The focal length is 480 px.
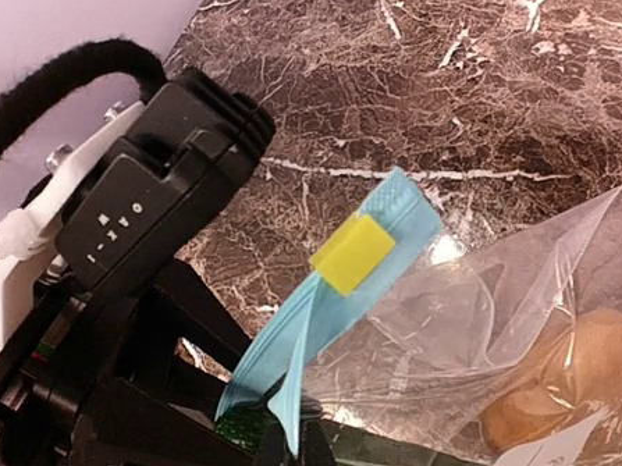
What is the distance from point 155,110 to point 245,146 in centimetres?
1.9

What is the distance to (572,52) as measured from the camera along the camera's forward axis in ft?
0.88

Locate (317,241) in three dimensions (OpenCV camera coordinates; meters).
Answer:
(0.005, 0.006, 0.343)

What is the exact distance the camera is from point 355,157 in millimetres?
349

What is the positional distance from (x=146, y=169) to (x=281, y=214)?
11.52 inches

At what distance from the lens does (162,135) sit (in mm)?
83

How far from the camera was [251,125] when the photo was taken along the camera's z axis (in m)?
0.10

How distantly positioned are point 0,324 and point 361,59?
34.5 centimetres

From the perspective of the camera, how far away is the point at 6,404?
10.2 cm

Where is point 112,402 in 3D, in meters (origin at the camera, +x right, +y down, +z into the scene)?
(-0.052, 0.046, 0.114)

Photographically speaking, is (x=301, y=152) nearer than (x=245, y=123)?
No

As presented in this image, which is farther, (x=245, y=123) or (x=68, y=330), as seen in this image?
(x=68, y=330)

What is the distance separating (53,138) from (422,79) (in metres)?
0.49

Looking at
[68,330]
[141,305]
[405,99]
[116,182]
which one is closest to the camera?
[116,182]

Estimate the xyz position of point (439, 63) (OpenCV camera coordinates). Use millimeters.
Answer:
(96, -125, 331)

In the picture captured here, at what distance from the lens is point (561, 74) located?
27.0 cm

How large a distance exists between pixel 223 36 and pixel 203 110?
1.642ft

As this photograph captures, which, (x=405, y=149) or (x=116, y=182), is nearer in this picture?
(x=116, y=182)

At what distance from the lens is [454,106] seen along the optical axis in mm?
312

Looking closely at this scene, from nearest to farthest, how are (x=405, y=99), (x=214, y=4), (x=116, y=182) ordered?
(x=116, y=182) < (x=405, y=99) < (x=214, y=4)

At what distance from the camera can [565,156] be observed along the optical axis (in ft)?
0.83

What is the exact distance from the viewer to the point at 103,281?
0.10 meters

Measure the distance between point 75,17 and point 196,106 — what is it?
0.60 meters
